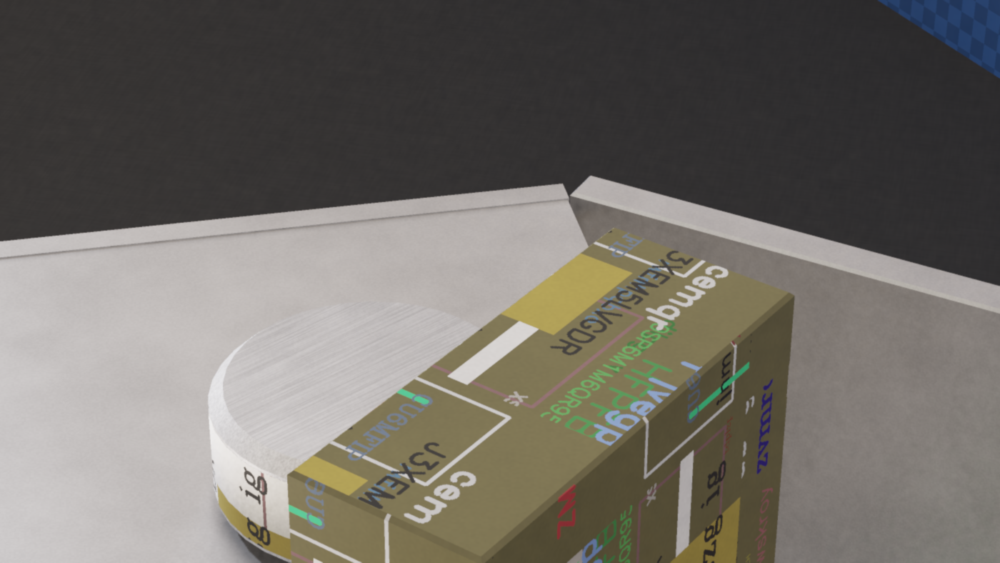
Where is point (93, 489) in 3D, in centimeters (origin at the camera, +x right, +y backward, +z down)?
(-11.0, -70.1, 5.6)

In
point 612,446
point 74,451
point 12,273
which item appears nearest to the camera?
point 612,446

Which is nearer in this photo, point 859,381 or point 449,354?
point 449,354

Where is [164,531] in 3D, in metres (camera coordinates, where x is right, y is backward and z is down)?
(-0.089, -0.686, 0.066)

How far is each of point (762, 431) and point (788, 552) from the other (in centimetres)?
40.6

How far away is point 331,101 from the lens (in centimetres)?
399.5

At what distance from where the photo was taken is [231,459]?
2.187 ft

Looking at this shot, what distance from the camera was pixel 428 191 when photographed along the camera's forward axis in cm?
376.4

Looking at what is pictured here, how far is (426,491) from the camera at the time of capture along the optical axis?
16.06 inches

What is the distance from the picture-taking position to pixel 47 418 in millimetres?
729

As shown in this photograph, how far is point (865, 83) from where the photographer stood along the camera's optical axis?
4.046 meters

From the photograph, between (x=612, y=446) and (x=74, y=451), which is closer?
(x=612, y=446)

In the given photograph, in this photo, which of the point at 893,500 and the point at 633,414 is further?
the point at 893,500

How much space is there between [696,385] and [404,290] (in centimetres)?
35.5

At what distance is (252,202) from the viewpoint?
3737 millimetres

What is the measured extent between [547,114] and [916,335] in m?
3.176

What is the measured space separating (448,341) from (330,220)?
0.131m

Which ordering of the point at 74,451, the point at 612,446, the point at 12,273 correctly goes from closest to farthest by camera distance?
the point at 612,446 → the point at 74,451 → the point at 12,273

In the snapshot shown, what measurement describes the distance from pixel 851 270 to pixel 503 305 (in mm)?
109

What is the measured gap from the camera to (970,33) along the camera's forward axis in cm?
409.7

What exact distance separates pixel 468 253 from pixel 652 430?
37.9cm

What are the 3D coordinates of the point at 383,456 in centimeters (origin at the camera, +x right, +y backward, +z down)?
(-1.9, -41.6, 2.8)

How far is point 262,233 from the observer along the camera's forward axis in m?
0.813
